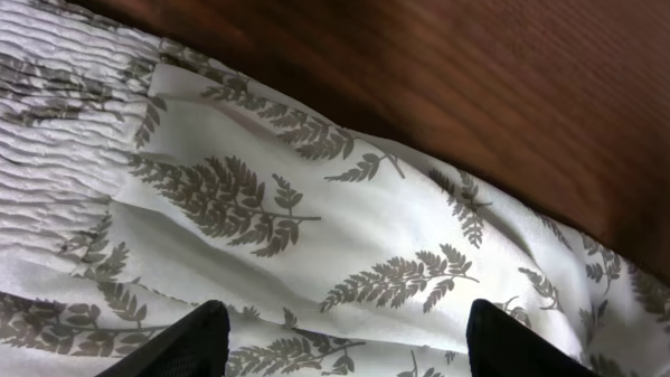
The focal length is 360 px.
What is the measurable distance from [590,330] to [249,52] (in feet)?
1.047

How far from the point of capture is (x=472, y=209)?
8.93 inches

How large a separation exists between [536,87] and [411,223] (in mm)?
136

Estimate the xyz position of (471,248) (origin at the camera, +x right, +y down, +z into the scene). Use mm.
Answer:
(85, 38, 225)

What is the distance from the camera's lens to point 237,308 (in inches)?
7.50

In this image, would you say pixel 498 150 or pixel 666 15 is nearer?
pixel 498 150

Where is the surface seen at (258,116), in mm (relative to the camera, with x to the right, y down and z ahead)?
(-39, -37, 187)

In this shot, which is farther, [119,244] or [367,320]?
[367,320]

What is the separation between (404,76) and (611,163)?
0.640ft

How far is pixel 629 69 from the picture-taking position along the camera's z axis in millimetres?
275

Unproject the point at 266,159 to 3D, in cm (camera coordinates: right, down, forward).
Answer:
(-3.5, -1.5, 19.0)

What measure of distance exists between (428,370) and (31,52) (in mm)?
268

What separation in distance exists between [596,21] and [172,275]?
1.070 ft

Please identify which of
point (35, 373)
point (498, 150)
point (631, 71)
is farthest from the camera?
point (631, 71)

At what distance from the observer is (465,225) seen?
0.722 ft

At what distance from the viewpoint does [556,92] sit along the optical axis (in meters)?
0.255

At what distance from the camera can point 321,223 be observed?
20.1cm

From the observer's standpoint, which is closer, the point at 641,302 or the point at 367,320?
the point at 367,320

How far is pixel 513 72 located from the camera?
0.241 meters

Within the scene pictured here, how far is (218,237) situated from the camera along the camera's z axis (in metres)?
0.186

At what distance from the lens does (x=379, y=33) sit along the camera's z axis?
0.209 meters

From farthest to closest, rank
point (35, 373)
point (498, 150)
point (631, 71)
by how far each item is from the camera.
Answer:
1. point (631, 71)
2. point (498, 150)
3. point (35, 373)

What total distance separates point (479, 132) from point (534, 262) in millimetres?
97
